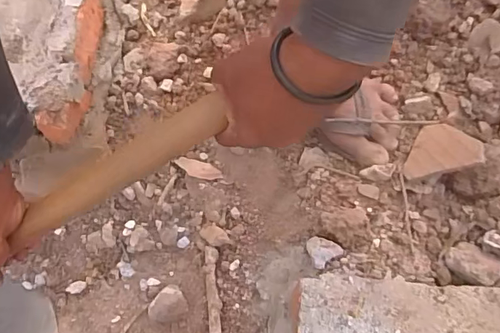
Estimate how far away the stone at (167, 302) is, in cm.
70.1
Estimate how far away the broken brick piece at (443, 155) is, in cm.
59.1
